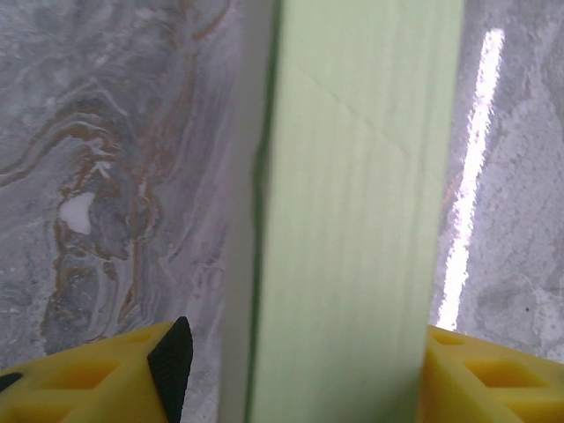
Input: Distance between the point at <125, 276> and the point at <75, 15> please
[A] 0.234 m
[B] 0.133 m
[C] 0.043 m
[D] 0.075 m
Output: B
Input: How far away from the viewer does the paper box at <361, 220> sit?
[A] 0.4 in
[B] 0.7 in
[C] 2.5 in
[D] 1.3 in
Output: C
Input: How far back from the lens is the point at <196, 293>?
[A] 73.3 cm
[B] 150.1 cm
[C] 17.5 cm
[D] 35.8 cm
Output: C
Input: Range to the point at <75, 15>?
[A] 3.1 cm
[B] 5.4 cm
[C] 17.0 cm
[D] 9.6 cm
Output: C
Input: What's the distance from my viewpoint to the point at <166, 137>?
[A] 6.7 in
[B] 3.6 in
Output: A
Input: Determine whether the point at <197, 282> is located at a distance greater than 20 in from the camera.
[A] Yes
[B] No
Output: B
